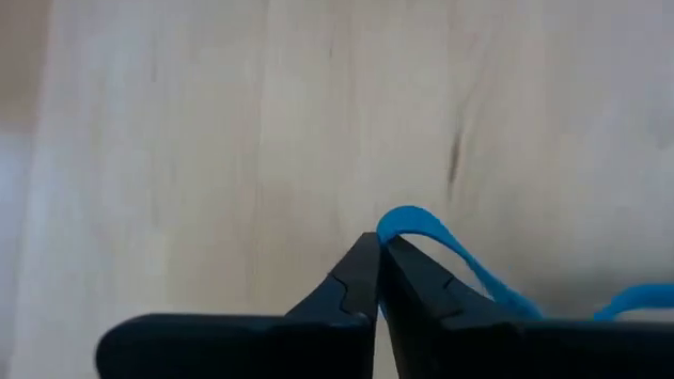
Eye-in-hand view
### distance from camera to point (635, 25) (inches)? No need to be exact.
Depth: 6 inches.

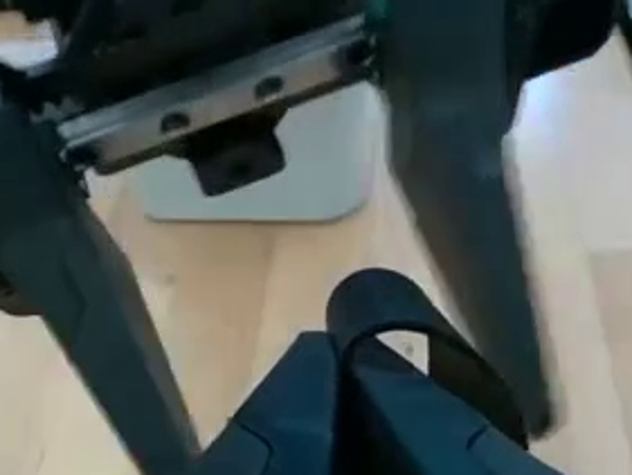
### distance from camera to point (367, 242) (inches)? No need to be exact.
Depth: 14 inches.

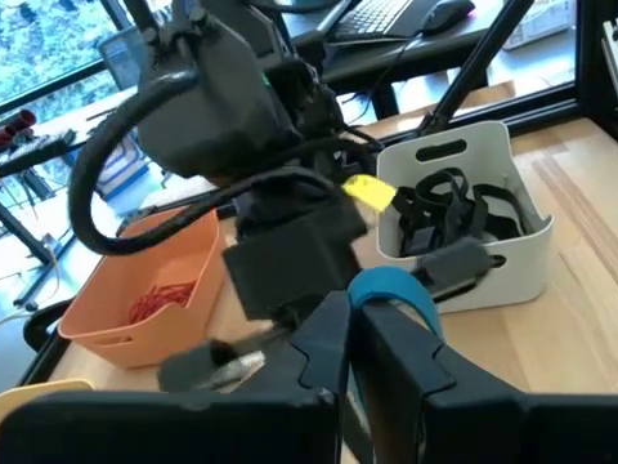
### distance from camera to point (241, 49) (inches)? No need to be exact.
Depth: 7 inches.

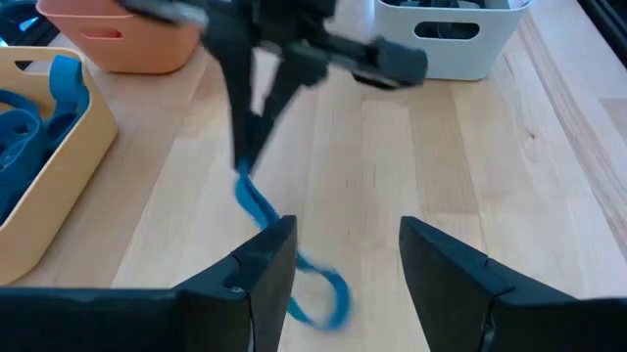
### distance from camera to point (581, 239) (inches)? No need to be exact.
Depth: 9 inches.

